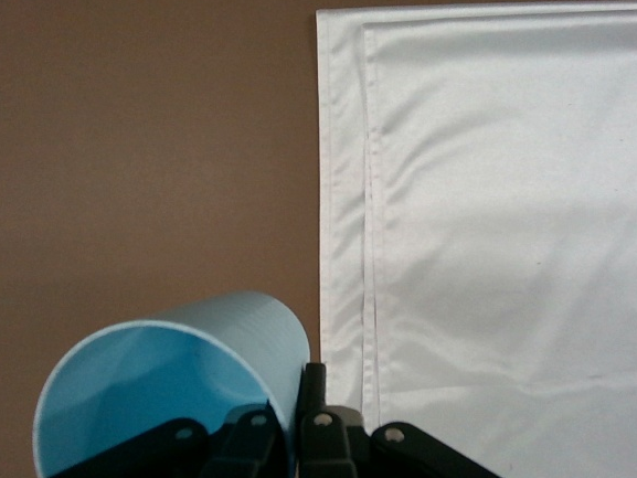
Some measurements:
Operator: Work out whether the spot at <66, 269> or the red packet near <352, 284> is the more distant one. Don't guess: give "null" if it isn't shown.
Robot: null
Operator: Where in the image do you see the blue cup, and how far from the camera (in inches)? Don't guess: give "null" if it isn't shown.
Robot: <171, 382>, 7.6 inches
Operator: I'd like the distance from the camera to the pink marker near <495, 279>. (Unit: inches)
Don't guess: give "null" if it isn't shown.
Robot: null
